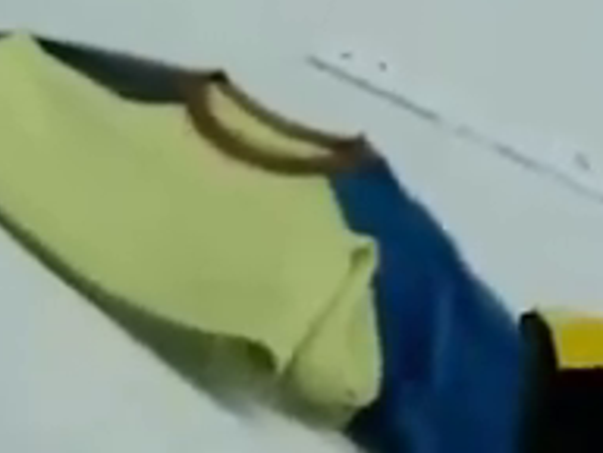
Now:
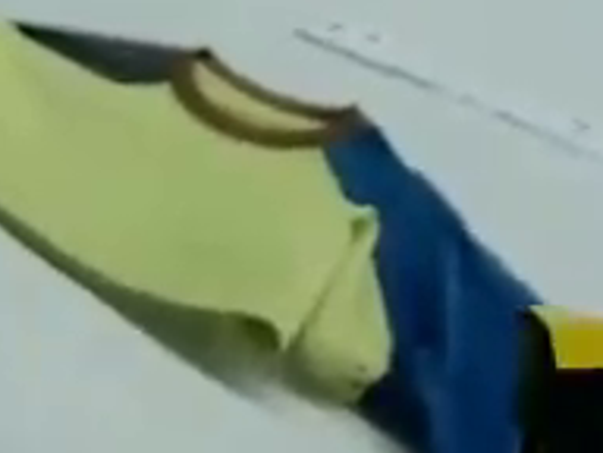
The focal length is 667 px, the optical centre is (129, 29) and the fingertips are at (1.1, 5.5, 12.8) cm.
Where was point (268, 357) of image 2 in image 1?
[264, 379]
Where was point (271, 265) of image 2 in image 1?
[271, 290]
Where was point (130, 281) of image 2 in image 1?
[134, 298]
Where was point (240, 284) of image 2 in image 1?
[240, 307]
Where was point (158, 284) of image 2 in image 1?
[161, 303]
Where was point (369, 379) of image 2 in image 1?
[359, 404]
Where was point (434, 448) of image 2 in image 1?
out of view
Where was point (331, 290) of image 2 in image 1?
[326, 318]
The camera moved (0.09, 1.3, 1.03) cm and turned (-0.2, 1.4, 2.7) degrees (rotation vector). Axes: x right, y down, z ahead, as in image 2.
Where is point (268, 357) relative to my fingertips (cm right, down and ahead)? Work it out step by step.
Same point in image 1: (264, 379)
Lens distortion: too large to triangulate
Depth by eye ≈ 27.5 cm
Right of the camera ≈ 6.4 cm
Down from the camera ≈ 15.0 cm
Offset = (right, down, depth) - fingertips = (6.4, 15.0, 27.5) - (1.1, 5.5, 12.8) = (5.3, 9.5, 14.7) cm
Between the fingers? no
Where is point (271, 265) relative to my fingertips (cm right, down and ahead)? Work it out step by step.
Same point in image 1: (271, 290)
Lens distortion: too large to triangulate
Depth by eye ≈ 29.7 cm
Right of the camera ≈ 6.7 cm
Down from the camera ≈ 11.2 cm
Offset = (right, down, depth) - fingertips = (6.7, 11.2, 29.7) - (1.1, 5.5, 12.8) = (5.6, 5.7, 16.9) cm
Between the fingers? no
